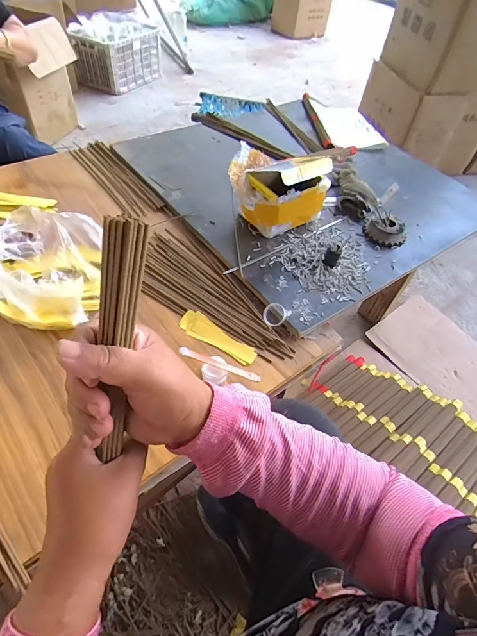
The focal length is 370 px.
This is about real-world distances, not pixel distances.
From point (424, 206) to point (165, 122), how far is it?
1.505 m

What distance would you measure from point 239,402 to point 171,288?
39.0cm

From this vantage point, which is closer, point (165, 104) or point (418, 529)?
point (418, 529)

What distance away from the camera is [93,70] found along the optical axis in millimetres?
1998

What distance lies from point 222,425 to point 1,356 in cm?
41.5

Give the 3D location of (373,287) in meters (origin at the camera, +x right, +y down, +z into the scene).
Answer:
(0.241, -0.054, 0.655)

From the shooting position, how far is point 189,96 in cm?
212.6

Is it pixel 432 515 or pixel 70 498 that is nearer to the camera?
pixel 70 498

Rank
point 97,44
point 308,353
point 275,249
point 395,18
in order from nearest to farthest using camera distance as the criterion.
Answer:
1. point 308,353
2. point 275,249
3. point 395,18
4. point 97,44

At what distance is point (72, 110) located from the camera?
1.715 metres

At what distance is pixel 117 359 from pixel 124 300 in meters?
0.036

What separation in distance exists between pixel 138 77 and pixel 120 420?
8.061ft

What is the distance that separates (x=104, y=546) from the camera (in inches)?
9.28

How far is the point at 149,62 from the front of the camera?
219.0cm

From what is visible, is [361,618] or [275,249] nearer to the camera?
[361,618]

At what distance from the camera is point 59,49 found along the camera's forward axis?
1.519 meters

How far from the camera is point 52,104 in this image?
1.622 metres

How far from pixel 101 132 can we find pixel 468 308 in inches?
71.15

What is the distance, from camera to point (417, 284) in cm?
133.4

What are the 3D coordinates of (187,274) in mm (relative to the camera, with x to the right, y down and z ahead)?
(-91, -79, 658)

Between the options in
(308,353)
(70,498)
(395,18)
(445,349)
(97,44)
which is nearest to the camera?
(70,498)

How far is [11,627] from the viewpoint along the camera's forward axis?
0.210 meters

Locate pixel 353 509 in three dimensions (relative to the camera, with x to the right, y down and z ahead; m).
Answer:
(0.090, 0.150, 0.289)
